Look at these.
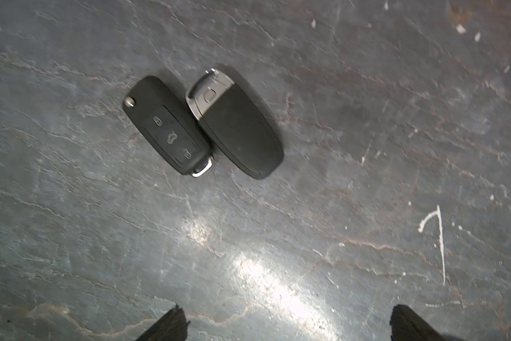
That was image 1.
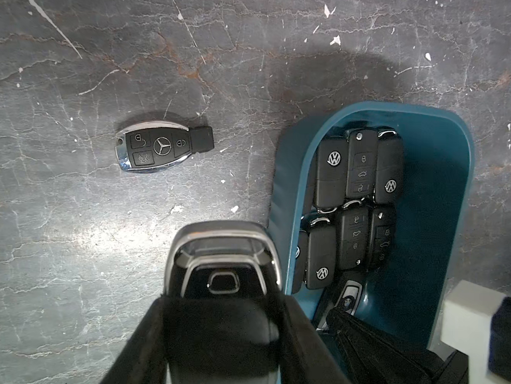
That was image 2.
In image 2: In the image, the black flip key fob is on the right.
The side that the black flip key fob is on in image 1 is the left.
